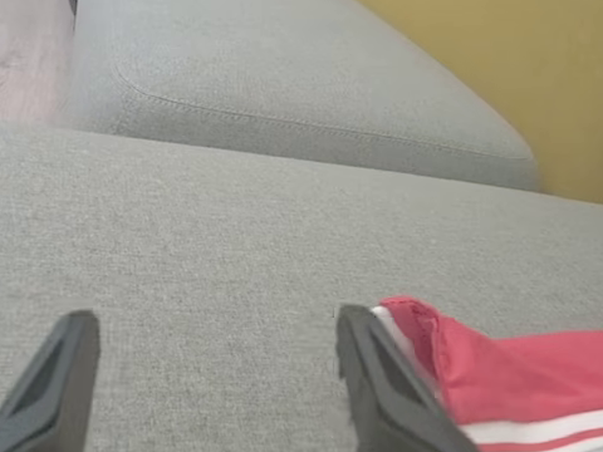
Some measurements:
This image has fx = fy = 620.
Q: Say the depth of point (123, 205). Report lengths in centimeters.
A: 33.2
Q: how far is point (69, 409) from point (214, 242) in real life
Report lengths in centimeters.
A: 24.3
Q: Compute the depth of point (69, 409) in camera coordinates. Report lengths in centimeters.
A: 7.9
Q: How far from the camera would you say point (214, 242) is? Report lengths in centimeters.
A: 32.1
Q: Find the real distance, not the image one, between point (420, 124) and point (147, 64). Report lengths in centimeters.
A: 31.8
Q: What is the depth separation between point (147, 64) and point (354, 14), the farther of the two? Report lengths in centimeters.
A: 42.2
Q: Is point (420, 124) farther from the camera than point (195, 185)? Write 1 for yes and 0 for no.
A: 1
